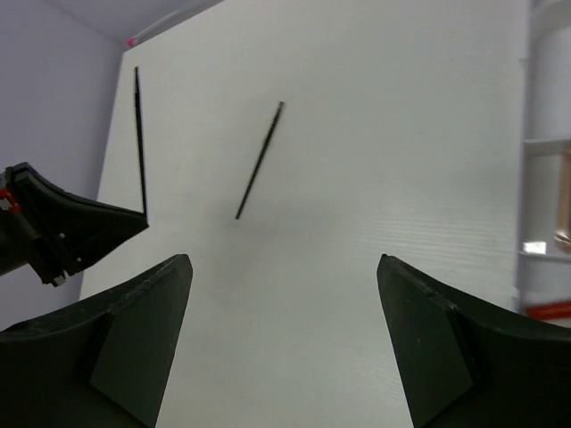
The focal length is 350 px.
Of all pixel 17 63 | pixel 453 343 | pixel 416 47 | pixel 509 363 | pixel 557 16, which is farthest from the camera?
pixel 17 63

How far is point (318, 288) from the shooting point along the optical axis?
14.77 inches

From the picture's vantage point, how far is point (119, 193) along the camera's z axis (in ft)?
2.275

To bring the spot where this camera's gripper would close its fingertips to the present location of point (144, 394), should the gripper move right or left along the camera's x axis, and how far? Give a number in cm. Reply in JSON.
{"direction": "left", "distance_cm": 4.1}

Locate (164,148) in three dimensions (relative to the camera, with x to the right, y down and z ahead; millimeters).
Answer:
(-207, -113, 616)

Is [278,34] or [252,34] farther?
[252,34]

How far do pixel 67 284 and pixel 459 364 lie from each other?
84.5 centimetres

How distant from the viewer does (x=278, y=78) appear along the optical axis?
465 mm

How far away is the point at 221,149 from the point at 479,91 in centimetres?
33.6

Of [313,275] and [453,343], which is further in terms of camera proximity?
[313,275]

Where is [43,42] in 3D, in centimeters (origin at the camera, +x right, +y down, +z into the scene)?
(-48.1, -34.3, 69.9)

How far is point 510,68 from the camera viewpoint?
0.962ft

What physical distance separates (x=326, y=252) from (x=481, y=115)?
0.194 metres

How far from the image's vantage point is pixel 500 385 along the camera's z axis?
2.51 inches

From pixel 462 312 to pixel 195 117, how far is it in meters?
0.552

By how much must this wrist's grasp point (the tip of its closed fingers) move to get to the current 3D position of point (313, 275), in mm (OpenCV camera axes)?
(34, 47, 233)

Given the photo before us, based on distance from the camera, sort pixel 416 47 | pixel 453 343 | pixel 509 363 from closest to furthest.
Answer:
pixel 509 363, pixel 453 343, pixel 416 47

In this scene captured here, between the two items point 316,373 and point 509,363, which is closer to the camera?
point 509,363

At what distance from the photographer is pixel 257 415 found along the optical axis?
0.397 metres

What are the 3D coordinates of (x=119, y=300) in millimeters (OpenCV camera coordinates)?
(-43, 24, 93)

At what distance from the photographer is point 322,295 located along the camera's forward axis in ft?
1.216

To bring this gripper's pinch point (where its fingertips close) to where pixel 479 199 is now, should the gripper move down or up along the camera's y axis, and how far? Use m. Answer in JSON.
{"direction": "up", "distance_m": 0.032}

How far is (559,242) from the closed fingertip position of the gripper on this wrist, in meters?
0.207

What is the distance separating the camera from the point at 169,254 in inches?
21.83

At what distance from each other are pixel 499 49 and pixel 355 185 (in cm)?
17.2

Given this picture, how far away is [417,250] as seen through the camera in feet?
1.039

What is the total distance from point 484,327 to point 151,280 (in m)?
0.092
